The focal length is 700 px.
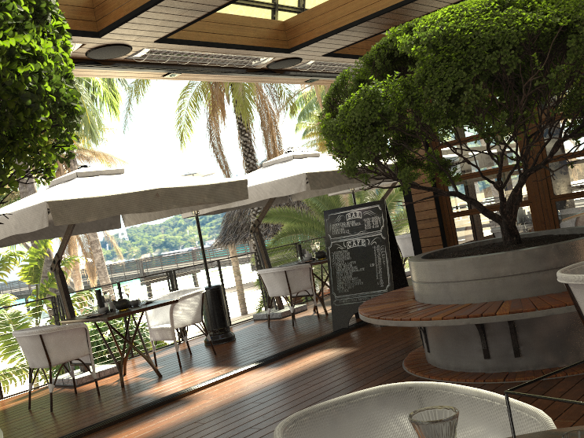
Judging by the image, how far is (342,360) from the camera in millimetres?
6381

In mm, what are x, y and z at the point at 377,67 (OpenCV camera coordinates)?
(661, -1174, 5474)

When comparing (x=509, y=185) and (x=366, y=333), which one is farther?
(x=509, y=185)

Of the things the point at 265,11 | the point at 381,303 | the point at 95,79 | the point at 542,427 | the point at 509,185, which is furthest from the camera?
the point at 95,79

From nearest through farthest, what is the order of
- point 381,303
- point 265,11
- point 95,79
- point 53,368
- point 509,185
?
point 381,303 < point 265,11 < point 509,185 < point 53,368 < point 95,79

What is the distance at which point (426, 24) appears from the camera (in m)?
4.76

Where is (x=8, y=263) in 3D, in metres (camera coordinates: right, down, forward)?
(-5.47, 0.86, 13.16)

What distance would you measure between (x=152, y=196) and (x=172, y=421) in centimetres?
217

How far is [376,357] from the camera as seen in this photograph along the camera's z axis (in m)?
6.26

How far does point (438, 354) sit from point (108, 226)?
5.00 meters

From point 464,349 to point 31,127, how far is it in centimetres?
409

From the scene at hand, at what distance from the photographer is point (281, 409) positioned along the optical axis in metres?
5.05

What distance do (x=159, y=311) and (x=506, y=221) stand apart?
168 inches

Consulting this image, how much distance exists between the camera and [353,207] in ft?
26.9

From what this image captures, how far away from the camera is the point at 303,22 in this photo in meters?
6.74

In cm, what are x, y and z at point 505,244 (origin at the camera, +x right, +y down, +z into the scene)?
(164, 20, 547)

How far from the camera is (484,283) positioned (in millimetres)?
4964

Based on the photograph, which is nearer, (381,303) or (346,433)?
(346,433)

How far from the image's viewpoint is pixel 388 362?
5.98 metres

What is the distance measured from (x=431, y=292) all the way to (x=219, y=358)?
3.11 meters

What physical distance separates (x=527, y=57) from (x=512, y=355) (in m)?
2.30

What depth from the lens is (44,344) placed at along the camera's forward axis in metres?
6.38

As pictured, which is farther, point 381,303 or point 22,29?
point 381,303
